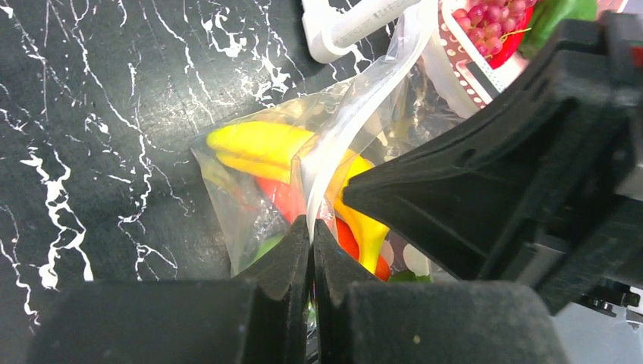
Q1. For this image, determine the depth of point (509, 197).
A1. 12.1 centimeters

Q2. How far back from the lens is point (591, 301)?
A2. 37.8 centimeters

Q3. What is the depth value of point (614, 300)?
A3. 35.5 centimeters

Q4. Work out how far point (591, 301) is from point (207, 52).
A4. 50.1 centimeters

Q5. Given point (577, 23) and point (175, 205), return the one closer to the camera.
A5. point (577, 23)

